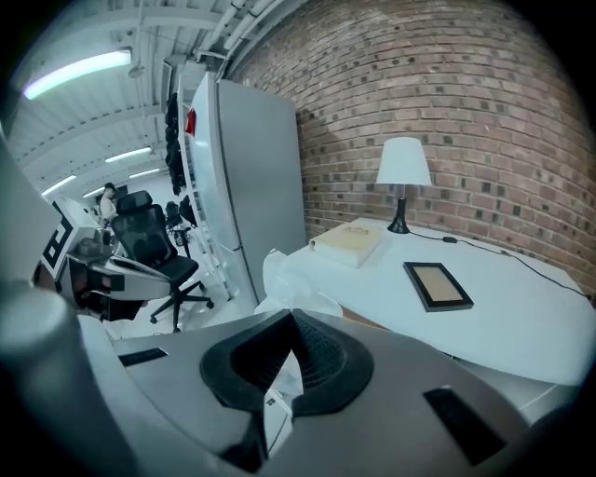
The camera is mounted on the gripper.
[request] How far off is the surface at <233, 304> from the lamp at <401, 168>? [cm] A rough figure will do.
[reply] 149 centimeters
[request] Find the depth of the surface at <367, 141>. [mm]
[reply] 584 millimeters
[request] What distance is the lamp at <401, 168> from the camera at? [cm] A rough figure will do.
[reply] 39 centimeters
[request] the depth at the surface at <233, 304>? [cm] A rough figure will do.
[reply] 117 centimeters
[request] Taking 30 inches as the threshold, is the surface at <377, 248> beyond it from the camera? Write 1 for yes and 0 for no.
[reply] 0
